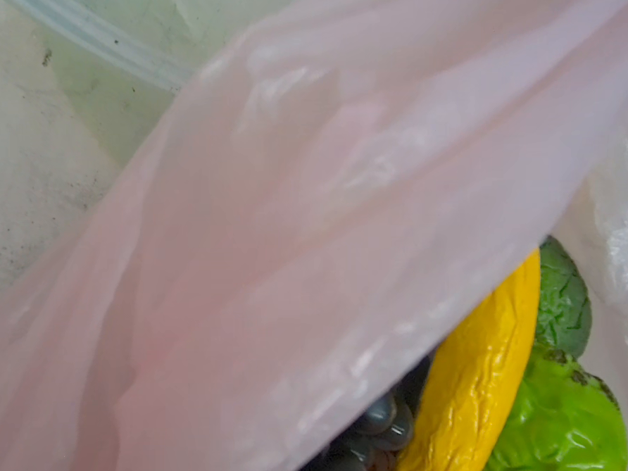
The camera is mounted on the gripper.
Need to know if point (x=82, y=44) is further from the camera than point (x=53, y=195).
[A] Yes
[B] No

A

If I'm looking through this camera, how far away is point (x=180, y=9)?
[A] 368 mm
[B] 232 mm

B

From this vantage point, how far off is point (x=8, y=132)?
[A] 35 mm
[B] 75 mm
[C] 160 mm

C

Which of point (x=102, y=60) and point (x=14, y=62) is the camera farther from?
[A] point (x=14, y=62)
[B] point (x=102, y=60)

B

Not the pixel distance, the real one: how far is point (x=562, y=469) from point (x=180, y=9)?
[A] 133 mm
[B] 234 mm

B

